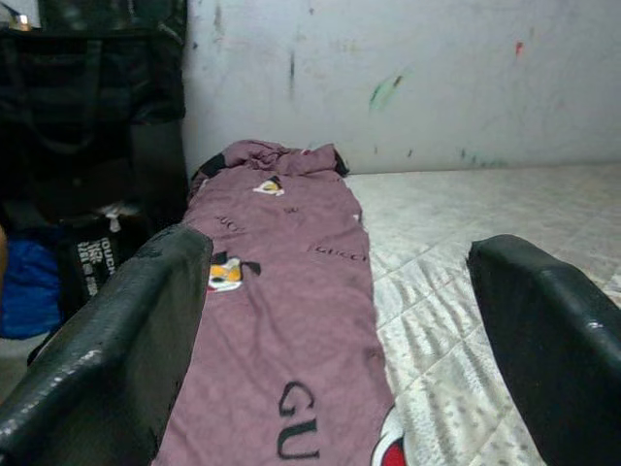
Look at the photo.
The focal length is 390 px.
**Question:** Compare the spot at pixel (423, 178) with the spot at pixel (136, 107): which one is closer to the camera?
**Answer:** the spot at pixel (136, 107)

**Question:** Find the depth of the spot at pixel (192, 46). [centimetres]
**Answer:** roughly 127.9 cm

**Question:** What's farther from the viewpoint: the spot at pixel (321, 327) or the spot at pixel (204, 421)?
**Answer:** the spot at pixel (321, 327)

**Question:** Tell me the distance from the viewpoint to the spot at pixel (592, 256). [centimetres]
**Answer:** roughly 72.7 cm

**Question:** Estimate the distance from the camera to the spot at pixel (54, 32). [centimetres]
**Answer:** roughly 89.5 cm

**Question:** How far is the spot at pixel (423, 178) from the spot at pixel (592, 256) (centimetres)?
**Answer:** roughly 63.0 cm

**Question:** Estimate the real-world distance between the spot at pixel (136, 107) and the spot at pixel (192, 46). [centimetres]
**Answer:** roughly 42.7 cm

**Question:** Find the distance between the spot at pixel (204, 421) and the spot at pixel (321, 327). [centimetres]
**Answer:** roughly 19.2 cm

